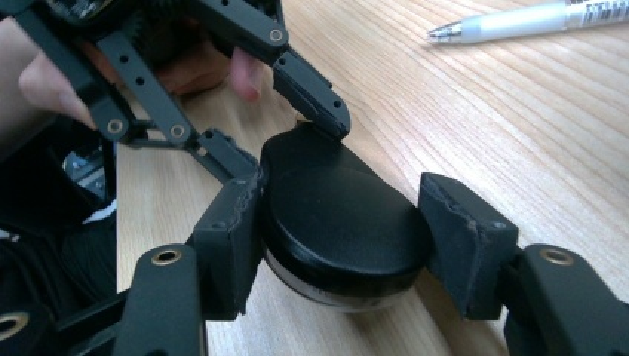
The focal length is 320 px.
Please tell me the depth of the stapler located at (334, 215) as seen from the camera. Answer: 8.5cm
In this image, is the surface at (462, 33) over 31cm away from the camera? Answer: no
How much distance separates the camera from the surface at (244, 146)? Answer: 17.1cm
